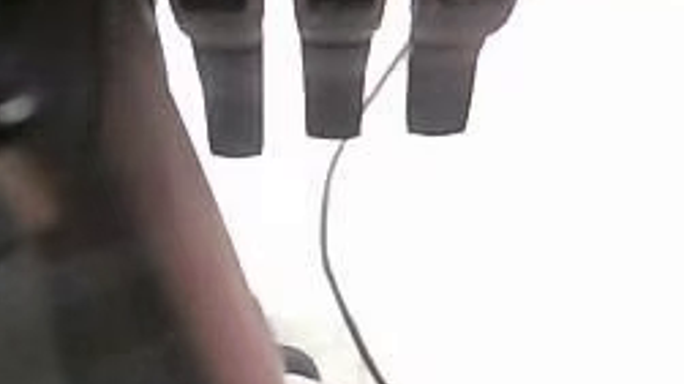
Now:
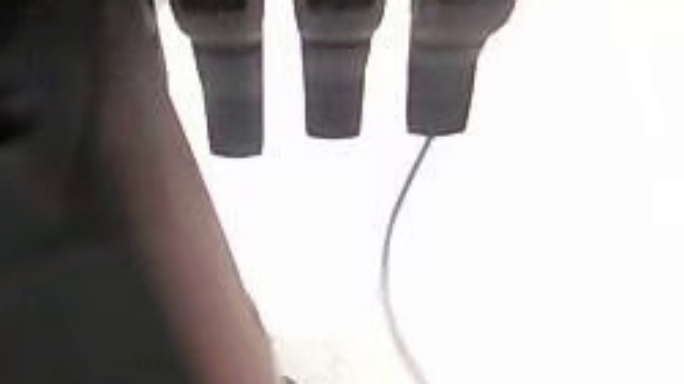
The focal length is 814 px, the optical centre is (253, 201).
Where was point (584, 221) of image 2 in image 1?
[564, 187]
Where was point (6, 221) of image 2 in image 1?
on the gripper
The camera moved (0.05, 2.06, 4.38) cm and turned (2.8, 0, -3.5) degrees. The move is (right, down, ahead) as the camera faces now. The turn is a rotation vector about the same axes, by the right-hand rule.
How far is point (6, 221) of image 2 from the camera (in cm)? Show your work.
In image 1: it moves with the camera, so can't triangulate
Depth: about 5.8 cm
